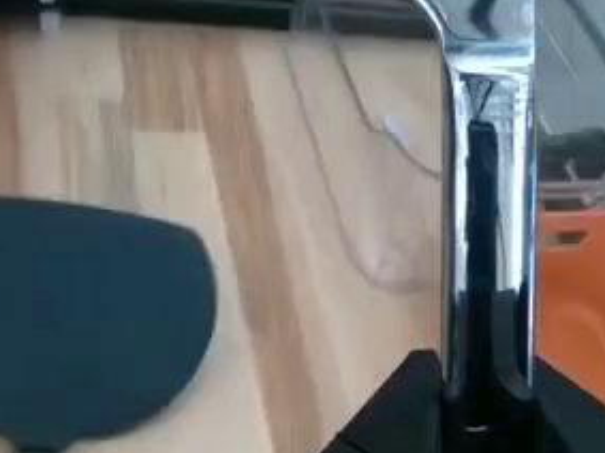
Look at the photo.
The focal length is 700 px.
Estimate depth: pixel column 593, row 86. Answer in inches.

About 86.2 in.

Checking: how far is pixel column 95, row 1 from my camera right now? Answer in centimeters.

Approximately 49.1 cm.

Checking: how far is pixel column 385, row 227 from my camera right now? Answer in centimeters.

43.4 cm, roughly.

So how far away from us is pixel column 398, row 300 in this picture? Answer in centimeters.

The depth is 40.3 cm.

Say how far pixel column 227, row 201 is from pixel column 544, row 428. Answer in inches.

They're about 14.0 in apart.

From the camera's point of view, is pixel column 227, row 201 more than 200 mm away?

Yep.

